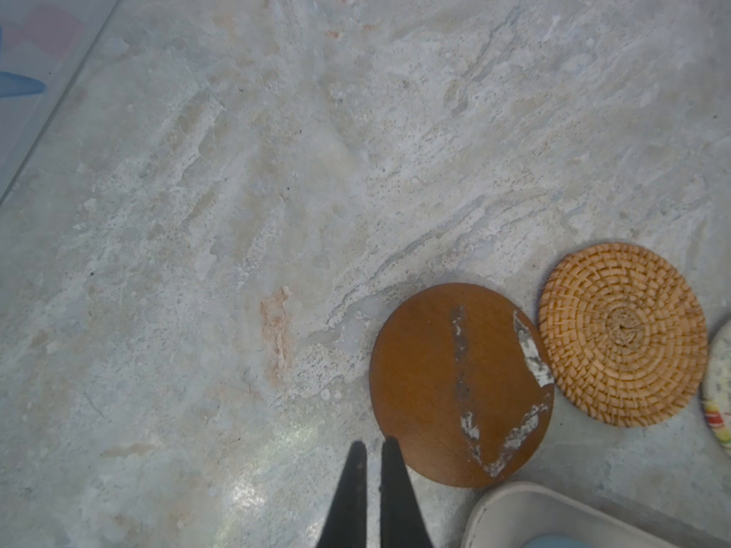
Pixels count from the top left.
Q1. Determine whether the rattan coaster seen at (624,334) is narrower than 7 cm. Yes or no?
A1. No.

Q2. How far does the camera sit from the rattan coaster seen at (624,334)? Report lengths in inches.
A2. Approx. 7.6 in.

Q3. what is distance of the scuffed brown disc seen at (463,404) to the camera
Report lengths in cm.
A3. Approx. 18.1 cm.

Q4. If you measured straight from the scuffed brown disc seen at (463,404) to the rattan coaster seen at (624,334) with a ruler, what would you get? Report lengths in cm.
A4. Approx. 11.2 cm.

